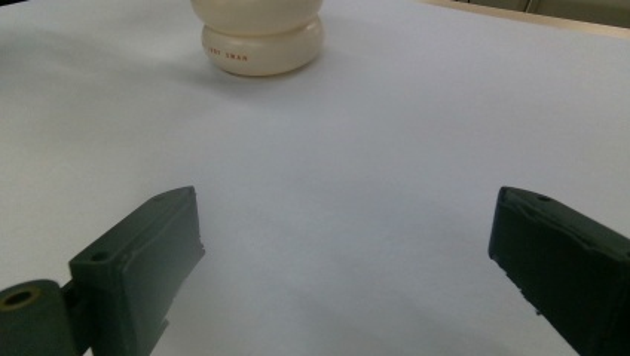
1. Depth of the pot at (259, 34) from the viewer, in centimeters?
23.1
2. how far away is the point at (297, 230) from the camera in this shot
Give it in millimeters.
151
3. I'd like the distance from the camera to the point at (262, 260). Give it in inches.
5.5
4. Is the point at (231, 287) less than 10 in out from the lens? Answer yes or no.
Yes
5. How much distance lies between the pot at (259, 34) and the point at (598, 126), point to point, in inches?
9.0
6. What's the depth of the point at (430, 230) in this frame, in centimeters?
14.8
